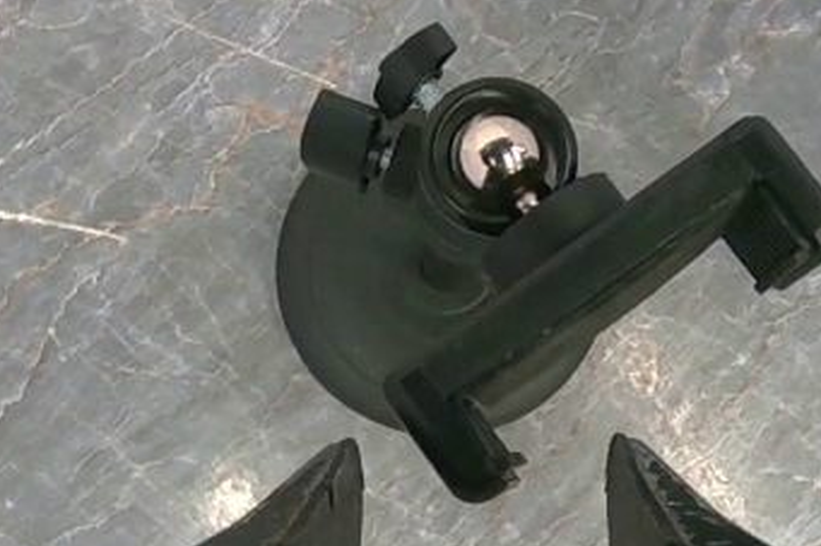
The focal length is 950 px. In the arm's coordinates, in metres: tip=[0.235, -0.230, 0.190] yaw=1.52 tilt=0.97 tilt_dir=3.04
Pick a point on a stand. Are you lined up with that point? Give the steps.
Stand: at (504, 285)
Spot straight below the gripper: (484, 465)
Offset right in the picture ≈ 0.003 m
Offset up in the picture ≈ 0.029 m
Picture right, in the arm's axes = (cos(yaw), sin(yaw)) = (cos(1.52), sin(1.52)) = (0.051, 0.999)
Picture up, in the arm's axes = (-sin(yaw), cos(yaw)) = (-0.999, 0.051)
Move = offset right * picture right + offset up * picture up = 0.003 * (0.051, 0.999) + 0.029 * (-0.999, 0.051) = (-0.029, 0.004) m
Target = tip + move = (0.235, -0.230) + (-0.029, 0.004) = (0.206, -0.226) m
Length of the move = sqrt((-0.029)^2 + 0.004^2) = 0.029 m
Lined up (within 0.02 m)? 0.029 >= 0.02, so no
